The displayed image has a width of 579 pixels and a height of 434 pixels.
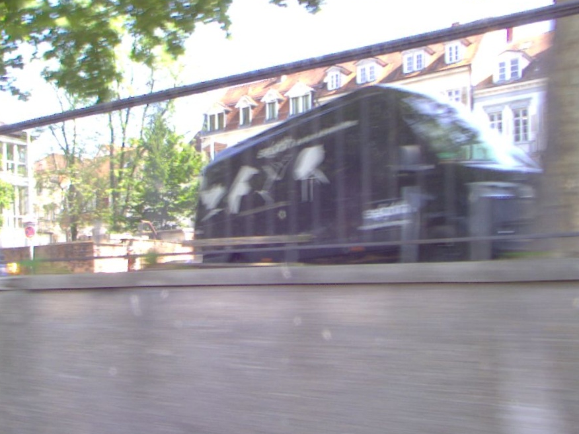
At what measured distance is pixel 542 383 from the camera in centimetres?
258

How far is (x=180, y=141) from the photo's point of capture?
3.69 metres

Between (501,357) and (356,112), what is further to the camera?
(356,112)

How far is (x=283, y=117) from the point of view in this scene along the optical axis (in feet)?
11.2

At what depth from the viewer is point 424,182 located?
7354 millimetres

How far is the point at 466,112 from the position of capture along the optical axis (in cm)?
295

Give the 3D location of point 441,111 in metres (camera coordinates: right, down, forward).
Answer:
(0.68, -0.45, 3.08)

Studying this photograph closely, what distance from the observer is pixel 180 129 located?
12.2ft

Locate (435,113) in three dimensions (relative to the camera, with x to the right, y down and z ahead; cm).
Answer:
(64, -43, 299)

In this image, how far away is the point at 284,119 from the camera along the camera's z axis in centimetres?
342

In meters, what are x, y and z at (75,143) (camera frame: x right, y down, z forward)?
(-1.36, -0.45, 4.07)

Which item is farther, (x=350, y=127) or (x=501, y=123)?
(x=350, y=127)

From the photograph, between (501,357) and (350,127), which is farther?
(350,127)

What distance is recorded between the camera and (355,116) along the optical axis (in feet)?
10.6

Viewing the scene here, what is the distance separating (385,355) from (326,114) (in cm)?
115

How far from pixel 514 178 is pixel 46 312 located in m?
4.75

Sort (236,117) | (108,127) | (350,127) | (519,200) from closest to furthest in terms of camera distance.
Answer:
(350,127) → (236,117) → (108,127) → (519,200)

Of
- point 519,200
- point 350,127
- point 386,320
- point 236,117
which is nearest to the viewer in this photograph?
point 386,320

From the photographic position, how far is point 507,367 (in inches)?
104

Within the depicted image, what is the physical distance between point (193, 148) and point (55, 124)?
1.22 metres

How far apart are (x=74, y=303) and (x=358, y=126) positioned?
195 cm

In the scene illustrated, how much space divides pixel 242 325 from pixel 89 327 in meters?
1.06

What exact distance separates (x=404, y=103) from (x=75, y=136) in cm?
214
